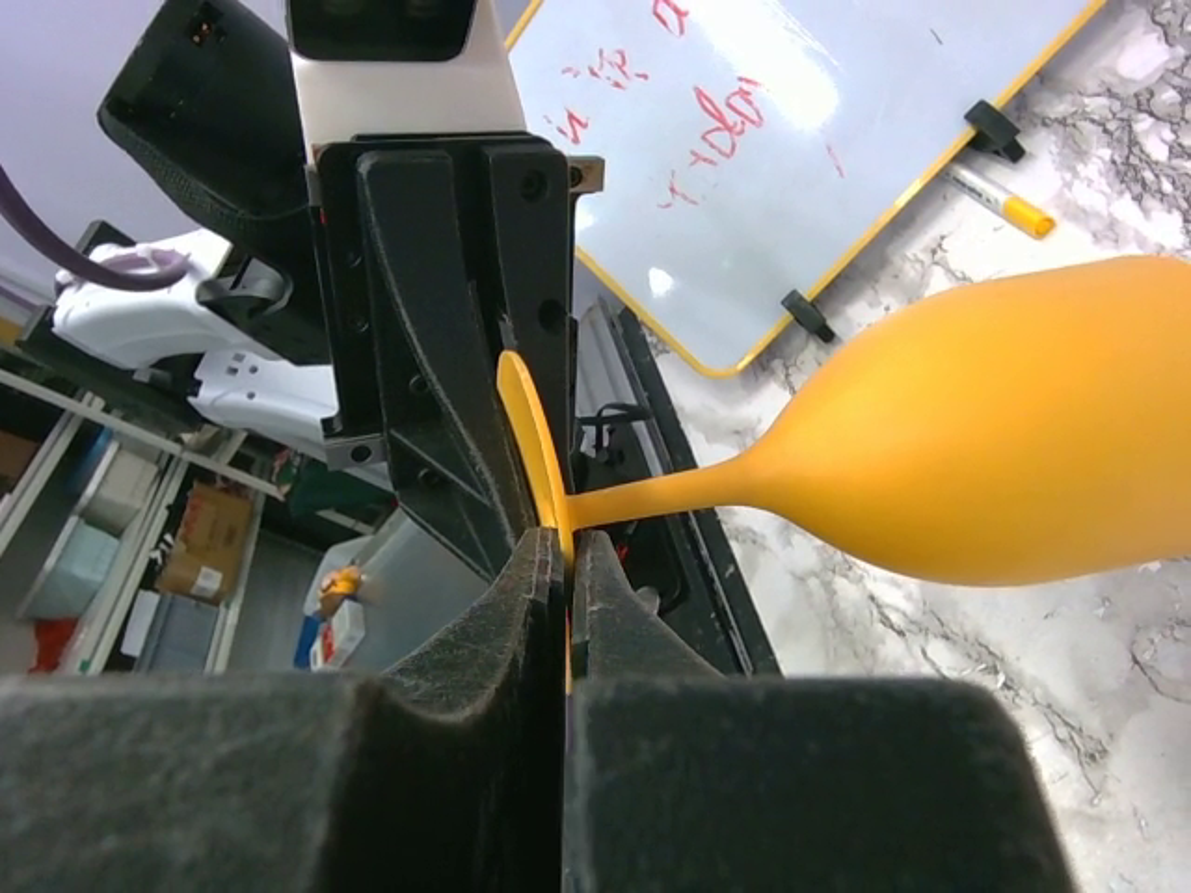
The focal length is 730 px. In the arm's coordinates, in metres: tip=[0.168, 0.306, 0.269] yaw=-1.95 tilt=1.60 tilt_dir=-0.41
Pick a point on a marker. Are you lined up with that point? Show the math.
Marker: at (987, 190)
Where the gripper would land, going straight down: (1076, 804)
Error right in the picture ≈ 0.094 m, ignoring height (the point only appears left of the landing spot because of the viewpoint)
Error up in the picture ≈ 0.320 m
Picture right, in the arm's axes = (cos(yaw), sin(yaw)) = (cos(-1.95), sin(-1.95)) = (-0.370, -0.929)
Picture up, in the arm's axes = (-sin(yaw), cos(yaw)) = (0.929, -0.370)
Move = error right · picture right + error up · picture up = 0.094 · (-0.370, -0.929) + 0.320 · (0.929, -0.370) = (0.263, -0.206) m
Target = tip + move = (0.168, 0.306) + (0.263, -0.206) = (0.431, 0.100) m
Distance to move = √(0.263² + (-0.206)²) = 0.334 m
Lined up (within 0.02 m)? 0.334 ≥ 0.02, so no
